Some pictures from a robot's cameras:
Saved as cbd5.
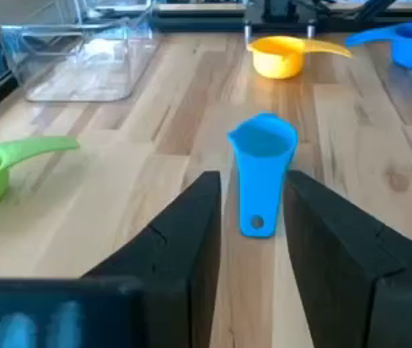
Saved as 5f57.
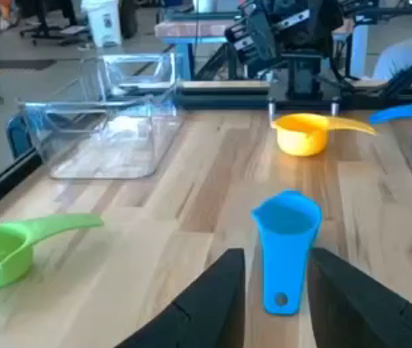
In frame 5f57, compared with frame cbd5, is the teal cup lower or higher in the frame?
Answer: Lower
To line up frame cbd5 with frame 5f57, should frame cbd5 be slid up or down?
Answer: Down
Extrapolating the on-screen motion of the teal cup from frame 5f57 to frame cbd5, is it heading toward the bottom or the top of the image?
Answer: The top
